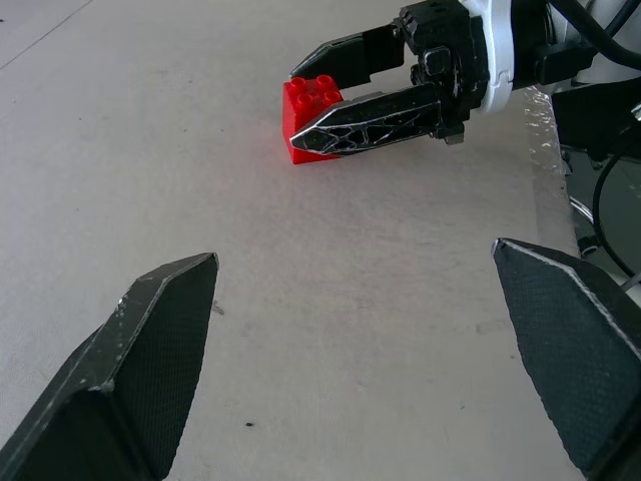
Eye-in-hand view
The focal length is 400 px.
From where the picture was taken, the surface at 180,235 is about 21.1 cm away.
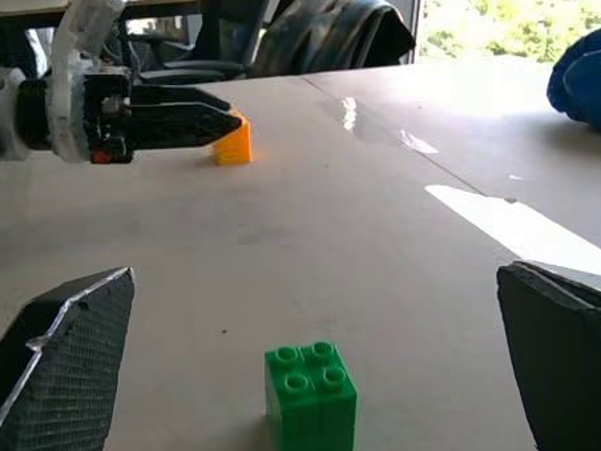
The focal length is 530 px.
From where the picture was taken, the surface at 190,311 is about 30.2 cm away.
